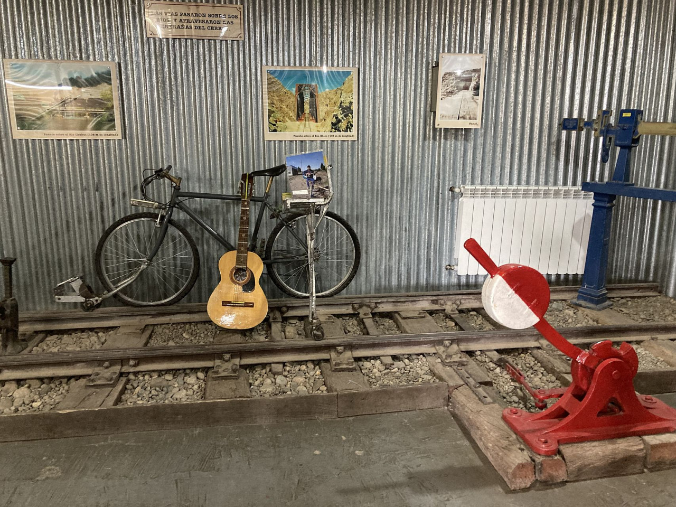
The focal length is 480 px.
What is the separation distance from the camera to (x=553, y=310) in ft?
15.9

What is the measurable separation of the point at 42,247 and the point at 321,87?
127 inches

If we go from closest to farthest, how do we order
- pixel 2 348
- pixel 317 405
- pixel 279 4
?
pixel 317 405, pixel 2 348, pixel 279 4

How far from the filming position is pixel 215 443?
298 centimetres

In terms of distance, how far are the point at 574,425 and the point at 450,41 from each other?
12.6 feet

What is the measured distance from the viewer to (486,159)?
5219mm

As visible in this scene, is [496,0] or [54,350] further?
[496,0]

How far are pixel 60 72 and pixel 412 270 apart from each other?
4.02m

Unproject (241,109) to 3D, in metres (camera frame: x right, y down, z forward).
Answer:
(-0.96, -1.44, 4.75)

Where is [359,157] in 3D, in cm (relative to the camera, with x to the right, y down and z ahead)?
(22, -101, 502)

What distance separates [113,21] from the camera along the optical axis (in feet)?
14.6

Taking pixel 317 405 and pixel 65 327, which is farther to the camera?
pixel 65 327

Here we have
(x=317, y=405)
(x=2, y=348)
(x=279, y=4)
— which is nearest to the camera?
(x=317, y=405)

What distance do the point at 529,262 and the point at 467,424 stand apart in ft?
8.80

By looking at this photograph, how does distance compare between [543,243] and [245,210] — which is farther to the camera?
[543,243]

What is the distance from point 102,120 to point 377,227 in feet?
9.66

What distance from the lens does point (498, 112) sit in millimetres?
5137

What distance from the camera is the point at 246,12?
15.0 feet

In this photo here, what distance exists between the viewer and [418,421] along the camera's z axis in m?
3.22

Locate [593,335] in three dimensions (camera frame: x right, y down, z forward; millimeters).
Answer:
(2227, 712, 4168)

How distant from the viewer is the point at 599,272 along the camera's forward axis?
4812 mm

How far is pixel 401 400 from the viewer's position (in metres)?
3.31

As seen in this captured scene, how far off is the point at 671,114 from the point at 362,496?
5406 millimetres
